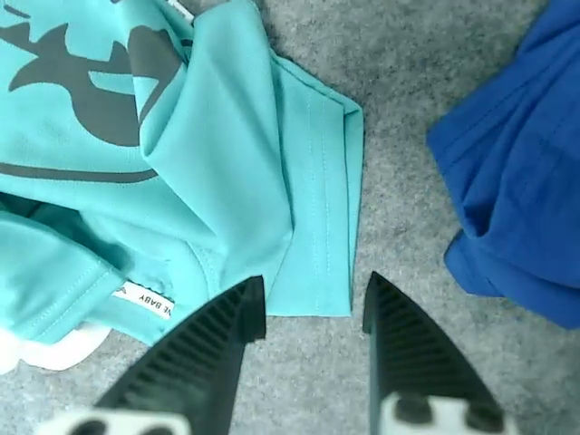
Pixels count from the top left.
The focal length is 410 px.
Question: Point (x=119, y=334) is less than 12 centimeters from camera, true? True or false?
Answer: false

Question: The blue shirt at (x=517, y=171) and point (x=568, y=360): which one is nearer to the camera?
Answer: the blue shirt at (x=517, y=171)

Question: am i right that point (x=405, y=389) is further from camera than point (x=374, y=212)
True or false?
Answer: false

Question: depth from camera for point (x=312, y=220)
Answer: roughly 20.5 centimeters

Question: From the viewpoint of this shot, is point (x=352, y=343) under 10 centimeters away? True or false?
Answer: false

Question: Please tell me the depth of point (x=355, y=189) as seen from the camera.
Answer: roughly 20.0 centimeters

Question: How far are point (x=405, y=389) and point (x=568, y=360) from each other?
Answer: roughly 19.0 centimeters

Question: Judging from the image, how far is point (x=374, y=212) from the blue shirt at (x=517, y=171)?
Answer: roughly 6.5 centimeters

